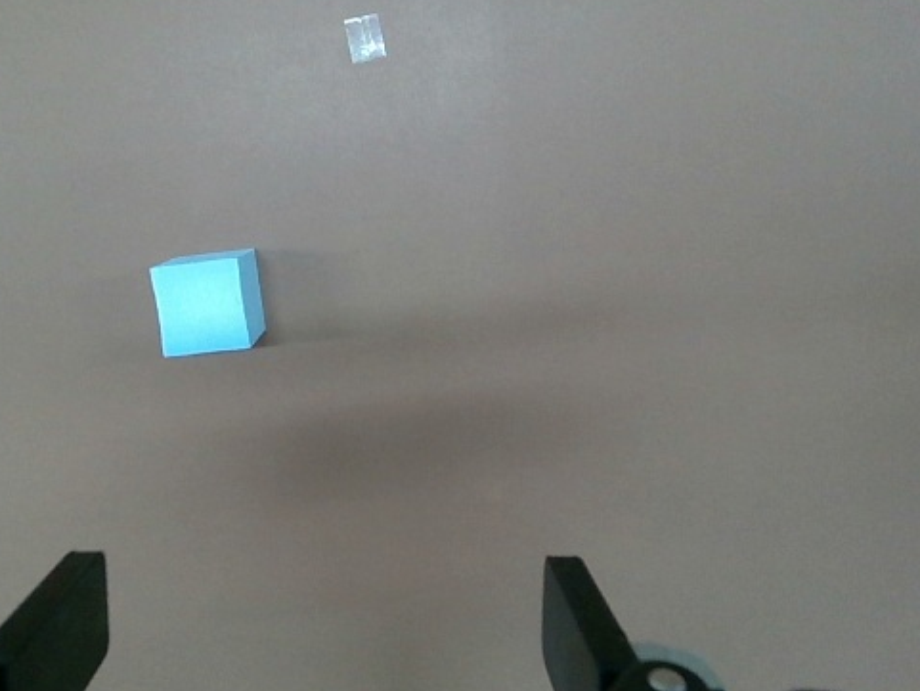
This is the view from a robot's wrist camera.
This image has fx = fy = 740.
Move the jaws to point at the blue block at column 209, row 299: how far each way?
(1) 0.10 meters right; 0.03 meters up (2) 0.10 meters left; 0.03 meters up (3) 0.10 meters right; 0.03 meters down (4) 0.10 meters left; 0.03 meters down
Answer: 2
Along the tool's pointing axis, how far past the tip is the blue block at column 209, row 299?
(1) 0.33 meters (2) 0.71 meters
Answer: 1
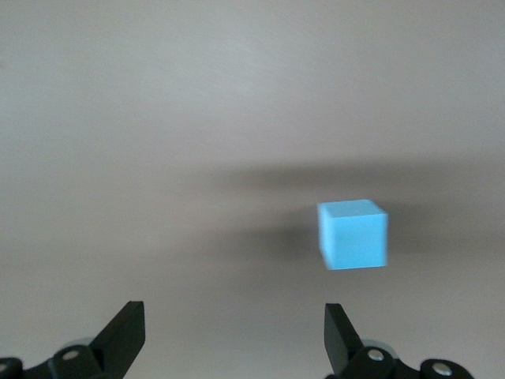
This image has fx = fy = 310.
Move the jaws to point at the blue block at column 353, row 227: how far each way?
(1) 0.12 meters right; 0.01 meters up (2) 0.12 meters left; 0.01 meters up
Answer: 1
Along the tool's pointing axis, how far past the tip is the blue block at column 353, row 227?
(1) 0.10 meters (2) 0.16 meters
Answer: 2
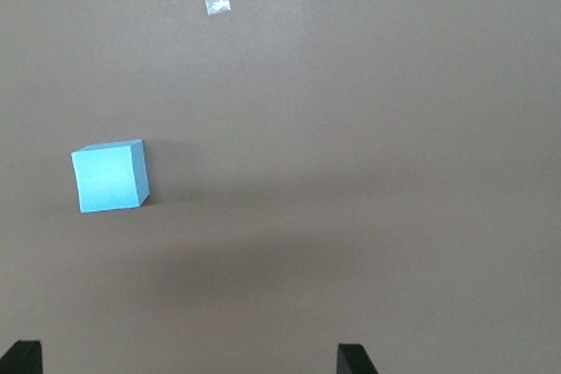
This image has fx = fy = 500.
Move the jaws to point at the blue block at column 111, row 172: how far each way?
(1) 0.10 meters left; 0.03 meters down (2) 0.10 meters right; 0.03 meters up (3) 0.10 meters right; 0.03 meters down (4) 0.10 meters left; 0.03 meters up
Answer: 4
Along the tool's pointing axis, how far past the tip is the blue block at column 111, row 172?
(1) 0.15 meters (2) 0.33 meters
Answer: 2
